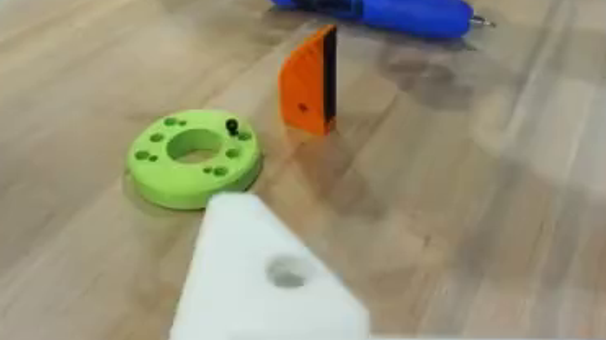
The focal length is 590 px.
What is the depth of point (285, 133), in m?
0.455
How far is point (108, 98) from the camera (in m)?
0.481
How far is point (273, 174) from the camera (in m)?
0.418
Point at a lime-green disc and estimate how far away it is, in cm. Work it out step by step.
Location: (178, 178)
Opposite edges: (134, 184), (254, 131)
Size in the image = √((254 − 134)² + (184 − 131)²) = 131 px
Physical size ≈ 8.7 cm
Distance = focal length × physical size / size in the image = 590 × 8.7 / 131 = 39.2 cm
